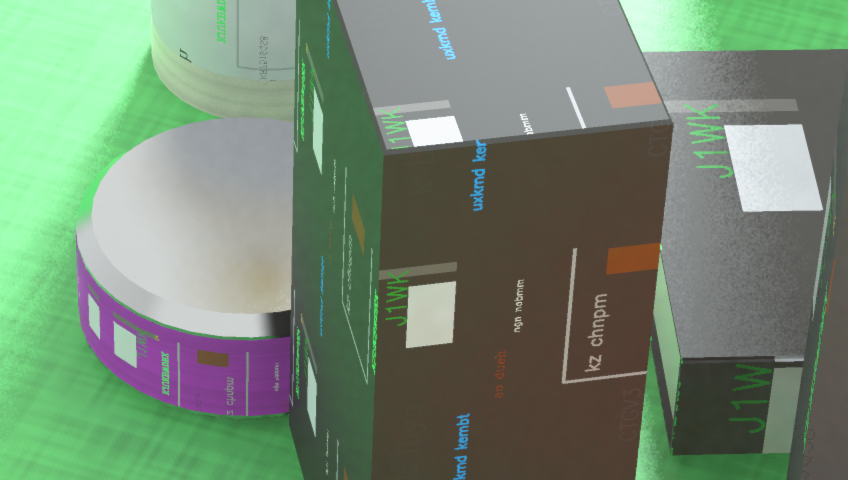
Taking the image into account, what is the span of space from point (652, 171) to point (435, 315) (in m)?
0.055

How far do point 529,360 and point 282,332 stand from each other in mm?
119

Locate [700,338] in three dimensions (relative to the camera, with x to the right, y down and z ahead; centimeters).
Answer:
(6.7, 2.4, 83.9)

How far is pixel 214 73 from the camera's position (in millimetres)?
940

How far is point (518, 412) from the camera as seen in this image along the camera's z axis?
740 millimetres

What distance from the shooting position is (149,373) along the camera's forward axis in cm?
85.0

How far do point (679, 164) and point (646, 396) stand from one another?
0.208ft

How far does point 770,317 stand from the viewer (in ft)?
2.775

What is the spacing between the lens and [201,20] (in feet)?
3.055

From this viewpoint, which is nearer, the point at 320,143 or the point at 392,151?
the point at 392,151

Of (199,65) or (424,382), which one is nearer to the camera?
(424,382)

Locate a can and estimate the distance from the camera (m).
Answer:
[194,267], 0.847 m

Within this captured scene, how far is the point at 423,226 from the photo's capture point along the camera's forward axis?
27.57 inches

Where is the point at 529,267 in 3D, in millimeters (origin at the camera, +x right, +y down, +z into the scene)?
(22, 6, 714)

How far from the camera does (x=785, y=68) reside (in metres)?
0.923

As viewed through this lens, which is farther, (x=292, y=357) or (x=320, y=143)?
(x=292, y=357)

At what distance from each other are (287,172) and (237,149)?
16mm

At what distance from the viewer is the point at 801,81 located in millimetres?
919
